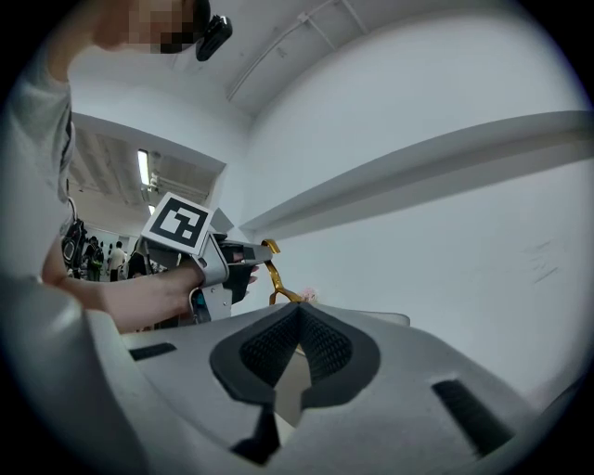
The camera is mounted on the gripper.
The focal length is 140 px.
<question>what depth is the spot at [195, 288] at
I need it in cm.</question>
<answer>approximately 13.7 centimetres</answer>
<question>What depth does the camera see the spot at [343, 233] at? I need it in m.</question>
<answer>approximately 0.640 metres</answer>
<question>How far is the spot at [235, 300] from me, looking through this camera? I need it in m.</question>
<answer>approximately 0.196 metres</answer>
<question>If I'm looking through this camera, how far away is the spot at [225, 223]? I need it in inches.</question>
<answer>approximately 44.2 inches</answer>
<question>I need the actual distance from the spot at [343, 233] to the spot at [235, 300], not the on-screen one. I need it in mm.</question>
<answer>approximately 553 millimetres</answer>
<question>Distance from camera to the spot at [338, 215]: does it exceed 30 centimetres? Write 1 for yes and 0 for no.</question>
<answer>1</answer>
